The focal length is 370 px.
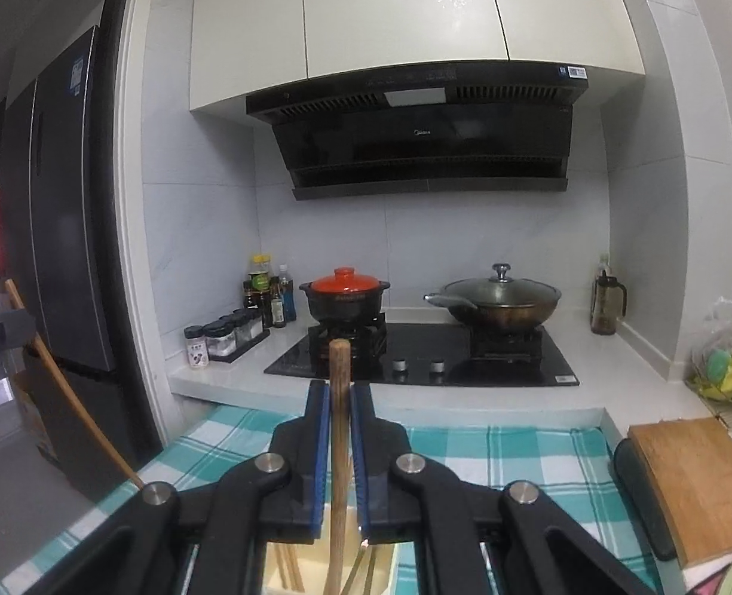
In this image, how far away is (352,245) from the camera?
1.25 m

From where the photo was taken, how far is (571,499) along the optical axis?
448mm

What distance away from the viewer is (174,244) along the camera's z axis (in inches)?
34.34

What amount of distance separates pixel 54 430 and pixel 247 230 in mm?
1250

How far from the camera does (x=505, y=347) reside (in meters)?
0.87

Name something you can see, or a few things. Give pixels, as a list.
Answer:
- wooden cutting board [703, 483]

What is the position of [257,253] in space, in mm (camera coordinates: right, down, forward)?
(-397, -162, 1306)

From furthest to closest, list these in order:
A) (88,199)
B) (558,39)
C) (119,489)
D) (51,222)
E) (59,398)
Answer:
(59,398) > (51,222) > (88,199) > (558,39) > (119,489)

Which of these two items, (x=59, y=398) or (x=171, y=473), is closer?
(x=171, y=473)

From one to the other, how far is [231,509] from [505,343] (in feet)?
2.95

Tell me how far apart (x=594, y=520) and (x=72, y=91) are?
5.072ft

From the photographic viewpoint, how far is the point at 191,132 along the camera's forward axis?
2.952 ft

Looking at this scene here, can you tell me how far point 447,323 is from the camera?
118.1cm

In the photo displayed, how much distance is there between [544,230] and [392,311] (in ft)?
1.92

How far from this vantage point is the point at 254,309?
114.2 centimetres

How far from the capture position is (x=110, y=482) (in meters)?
1.00

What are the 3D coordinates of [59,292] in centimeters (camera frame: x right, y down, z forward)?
(-95.4, -1.2, 85.4)

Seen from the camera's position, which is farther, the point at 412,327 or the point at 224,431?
the point at 412,327
